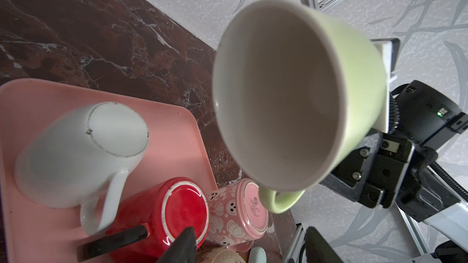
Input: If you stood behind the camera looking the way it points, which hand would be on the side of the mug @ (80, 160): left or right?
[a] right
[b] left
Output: b
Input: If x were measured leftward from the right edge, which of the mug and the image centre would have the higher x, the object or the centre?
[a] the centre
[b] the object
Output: b
